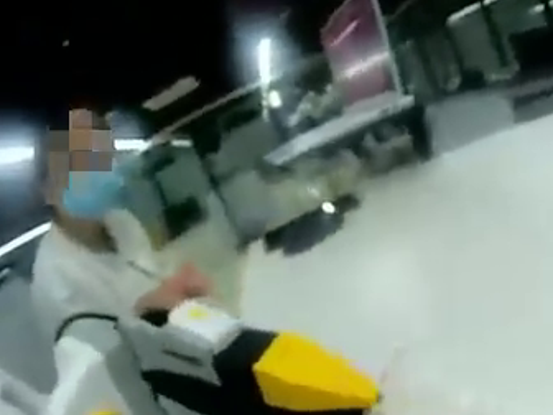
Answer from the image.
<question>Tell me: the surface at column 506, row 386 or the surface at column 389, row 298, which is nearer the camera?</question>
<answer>the surface at column 506, row 386</answer>
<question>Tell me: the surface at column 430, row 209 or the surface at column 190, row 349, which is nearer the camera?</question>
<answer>the surface at column 190, row 349</answer>
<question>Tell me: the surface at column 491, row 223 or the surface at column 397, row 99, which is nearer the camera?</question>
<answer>the surface at column 491, row 223</answer>
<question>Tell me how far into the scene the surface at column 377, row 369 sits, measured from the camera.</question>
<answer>0.22 m</answer>
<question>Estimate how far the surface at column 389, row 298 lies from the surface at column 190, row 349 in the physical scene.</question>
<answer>0.21 m</answer>
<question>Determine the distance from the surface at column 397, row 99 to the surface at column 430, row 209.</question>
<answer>0.25 m</answer>
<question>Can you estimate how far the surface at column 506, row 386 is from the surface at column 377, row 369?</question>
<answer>0.09 m</answer>
